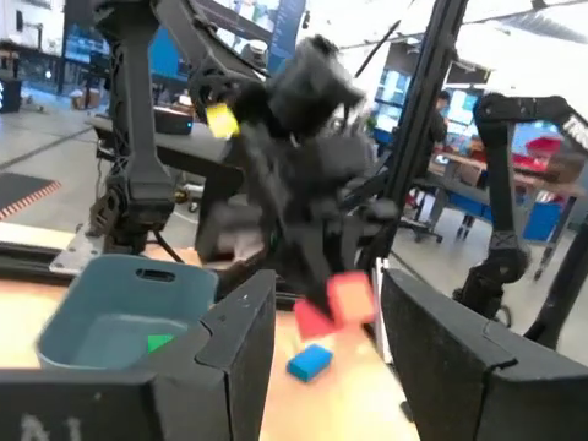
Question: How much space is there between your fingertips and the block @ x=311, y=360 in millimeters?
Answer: 393 mm.

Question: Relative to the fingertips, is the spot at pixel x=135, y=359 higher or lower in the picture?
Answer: Lower.

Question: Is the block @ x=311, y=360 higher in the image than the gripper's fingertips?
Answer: No.

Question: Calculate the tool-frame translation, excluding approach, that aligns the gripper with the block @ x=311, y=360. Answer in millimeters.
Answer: 16 mm right and 260 mm down.

